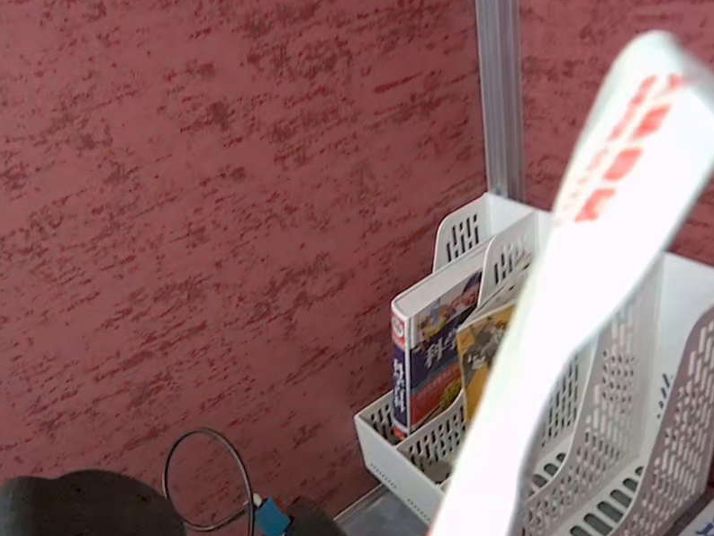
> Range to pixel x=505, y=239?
It's about 0.713 m away.
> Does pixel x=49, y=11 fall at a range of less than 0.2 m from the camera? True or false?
False.
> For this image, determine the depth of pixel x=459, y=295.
Roughly 0.698 m from the viewpoint.
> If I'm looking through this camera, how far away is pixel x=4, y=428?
The camera is 0.528 m from pixel x=4, y=428.
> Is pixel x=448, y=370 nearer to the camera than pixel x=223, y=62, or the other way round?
Pixel x=223, y=62 sits closer.
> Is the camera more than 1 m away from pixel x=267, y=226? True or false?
False.
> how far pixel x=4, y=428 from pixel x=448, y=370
0.488 m
